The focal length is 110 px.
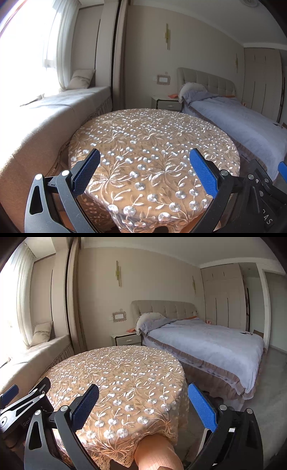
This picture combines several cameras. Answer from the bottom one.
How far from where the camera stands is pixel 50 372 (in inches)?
18.32

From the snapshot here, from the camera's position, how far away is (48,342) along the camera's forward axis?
938 mm

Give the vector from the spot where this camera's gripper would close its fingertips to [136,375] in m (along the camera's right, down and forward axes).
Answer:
(-0.029, 0.045, 0.288)

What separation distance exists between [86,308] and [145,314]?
113.9 centimetres

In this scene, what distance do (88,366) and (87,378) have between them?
0.128 meters

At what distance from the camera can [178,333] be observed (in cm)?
131.5

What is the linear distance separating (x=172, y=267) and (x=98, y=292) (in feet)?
6.609

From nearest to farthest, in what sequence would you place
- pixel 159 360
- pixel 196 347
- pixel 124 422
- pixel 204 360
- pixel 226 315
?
1. pixel 124 422
2. pixel 159 360
3. pixel 204 360
4. pixel 196 347
5. pixel 226 315

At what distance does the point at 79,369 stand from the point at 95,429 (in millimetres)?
393

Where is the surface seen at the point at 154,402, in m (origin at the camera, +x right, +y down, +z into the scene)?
(0.030, 0.127, 0.269)

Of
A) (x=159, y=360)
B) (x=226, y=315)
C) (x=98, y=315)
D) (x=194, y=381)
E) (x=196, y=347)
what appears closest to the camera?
(x=159, y=360)

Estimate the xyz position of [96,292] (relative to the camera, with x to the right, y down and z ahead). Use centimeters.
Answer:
(-86.3, -116.1, 170.7)

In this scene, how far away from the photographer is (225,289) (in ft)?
7.005

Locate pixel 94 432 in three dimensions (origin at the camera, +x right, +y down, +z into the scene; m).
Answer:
(-0.107, 0.171, 0.180)

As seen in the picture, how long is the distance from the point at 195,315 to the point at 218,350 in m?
2.318

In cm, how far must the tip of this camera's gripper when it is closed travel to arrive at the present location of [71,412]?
8.8

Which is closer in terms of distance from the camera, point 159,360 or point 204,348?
point 159,360

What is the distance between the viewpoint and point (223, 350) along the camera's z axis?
70.6cm

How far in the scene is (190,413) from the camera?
0.757m

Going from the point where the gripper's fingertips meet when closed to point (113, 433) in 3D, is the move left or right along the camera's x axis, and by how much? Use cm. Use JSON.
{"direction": "left", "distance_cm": 6.4}

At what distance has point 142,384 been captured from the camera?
358mm

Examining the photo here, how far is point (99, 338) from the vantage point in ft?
6.563

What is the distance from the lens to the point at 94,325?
1.883 meters

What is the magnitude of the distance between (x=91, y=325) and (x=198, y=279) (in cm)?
341.9

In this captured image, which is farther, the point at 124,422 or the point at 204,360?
the point at 204,360

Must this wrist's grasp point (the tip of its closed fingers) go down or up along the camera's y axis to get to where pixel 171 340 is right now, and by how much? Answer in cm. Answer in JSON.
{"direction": "up", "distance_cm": 20.2}

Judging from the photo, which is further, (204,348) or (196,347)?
(196,347)
